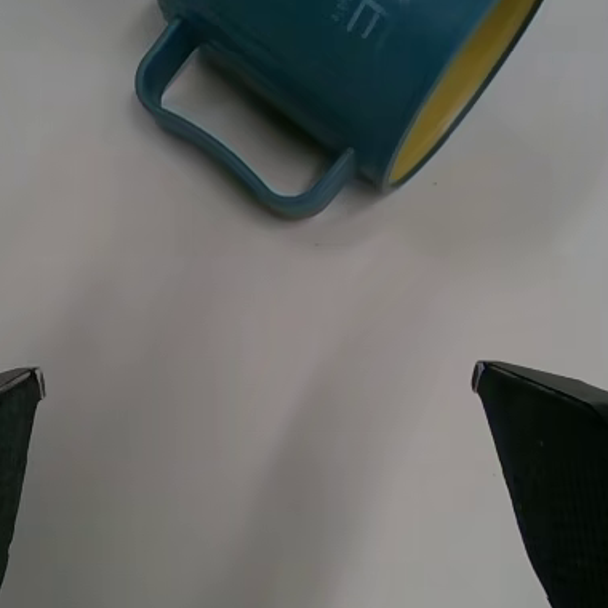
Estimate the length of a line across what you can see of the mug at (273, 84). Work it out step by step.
True size ≈ 11.0 cm
Edge pixels: (136, 84), (487, 84)
Size in the image = 487 - 136 = 351 px
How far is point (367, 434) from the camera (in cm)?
17.5
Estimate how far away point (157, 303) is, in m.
0.181
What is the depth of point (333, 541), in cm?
16.3
